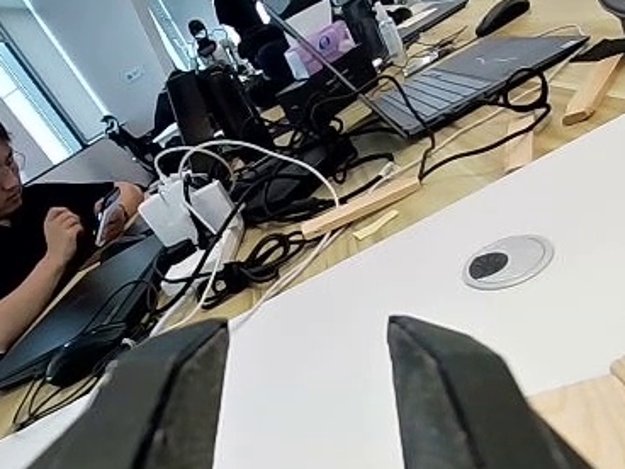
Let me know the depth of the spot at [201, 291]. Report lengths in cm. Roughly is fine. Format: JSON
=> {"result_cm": 59}
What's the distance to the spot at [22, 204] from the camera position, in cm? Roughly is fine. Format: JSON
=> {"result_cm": 133}
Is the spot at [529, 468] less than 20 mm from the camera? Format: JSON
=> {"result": false}
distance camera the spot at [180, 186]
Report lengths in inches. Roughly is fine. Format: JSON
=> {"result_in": 29}
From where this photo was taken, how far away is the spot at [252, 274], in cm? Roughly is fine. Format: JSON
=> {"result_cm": 55}
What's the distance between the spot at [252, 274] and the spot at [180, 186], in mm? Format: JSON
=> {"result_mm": 235}
